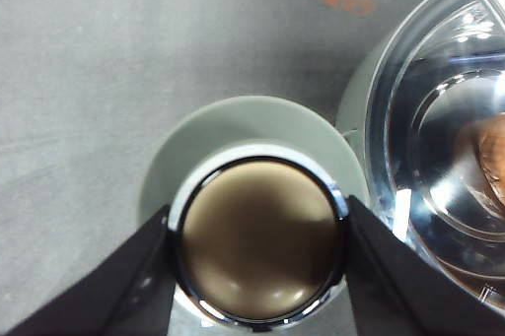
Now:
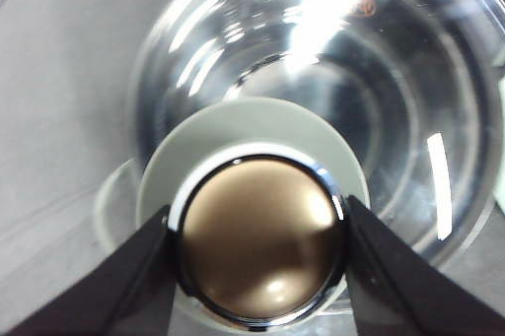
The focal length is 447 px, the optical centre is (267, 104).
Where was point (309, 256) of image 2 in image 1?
moved
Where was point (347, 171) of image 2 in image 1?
moved
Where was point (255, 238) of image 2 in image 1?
moved
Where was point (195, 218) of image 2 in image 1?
moved
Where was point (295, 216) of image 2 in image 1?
moved
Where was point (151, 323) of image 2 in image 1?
on the gripper
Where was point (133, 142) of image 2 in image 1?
[367, 117]
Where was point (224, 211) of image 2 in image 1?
moved
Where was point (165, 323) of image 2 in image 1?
on the gripper
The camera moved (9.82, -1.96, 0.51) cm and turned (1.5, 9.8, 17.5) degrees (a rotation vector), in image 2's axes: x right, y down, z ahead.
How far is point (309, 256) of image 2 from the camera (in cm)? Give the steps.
In image 1: it moved, so can't triangulate
Depth by eye: about 10.4 cm
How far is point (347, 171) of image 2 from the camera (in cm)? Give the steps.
In image 1: it moved, so can't triangulate
Depth by eye: about 13.4 cm
